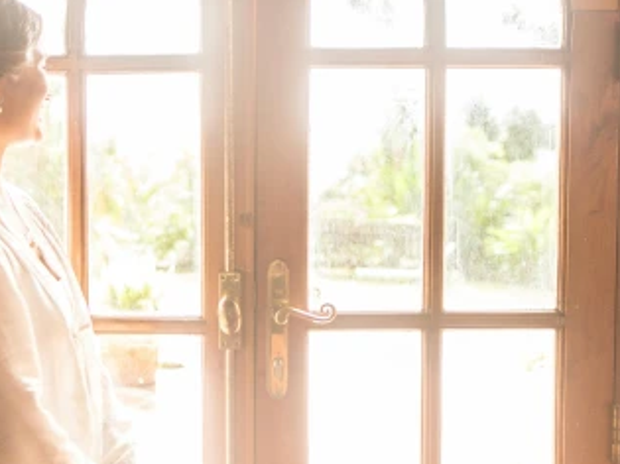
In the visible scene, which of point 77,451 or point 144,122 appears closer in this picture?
point 77,451

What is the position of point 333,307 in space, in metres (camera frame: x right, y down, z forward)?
(0.04, 0.15, 1.61)

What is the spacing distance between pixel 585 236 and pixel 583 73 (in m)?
0.33

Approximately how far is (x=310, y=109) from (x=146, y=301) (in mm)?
523

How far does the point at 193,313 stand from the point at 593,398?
2.76 feet

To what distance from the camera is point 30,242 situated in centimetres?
125

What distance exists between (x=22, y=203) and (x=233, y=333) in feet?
1.67

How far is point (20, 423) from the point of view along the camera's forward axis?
1.06 meters

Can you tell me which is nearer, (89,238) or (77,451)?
(77,451)

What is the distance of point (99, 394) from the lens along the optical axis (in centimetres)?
135

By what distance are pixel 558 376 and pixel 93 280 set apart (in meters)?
0.99

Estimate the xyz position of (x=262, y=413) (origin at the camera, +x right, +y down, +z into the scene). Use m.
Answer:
(-0.10, 0.37, 1.63)

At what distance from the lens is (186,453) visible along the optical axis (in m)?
1.65

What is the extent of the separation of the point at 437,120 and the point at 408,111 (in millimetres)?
62

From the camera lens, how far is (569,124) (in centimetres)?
169

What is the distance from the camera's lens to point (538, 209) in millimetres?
1718

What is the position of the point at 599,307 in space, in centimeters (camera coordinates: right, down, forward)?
(58, 15, 172)

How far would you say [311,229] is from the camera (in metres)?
1.64

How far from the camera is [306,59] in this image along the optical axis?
5.22 ft

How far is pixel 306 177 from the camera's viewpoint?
5.29ft

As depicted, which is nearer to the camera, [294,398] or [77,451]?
[77,451]
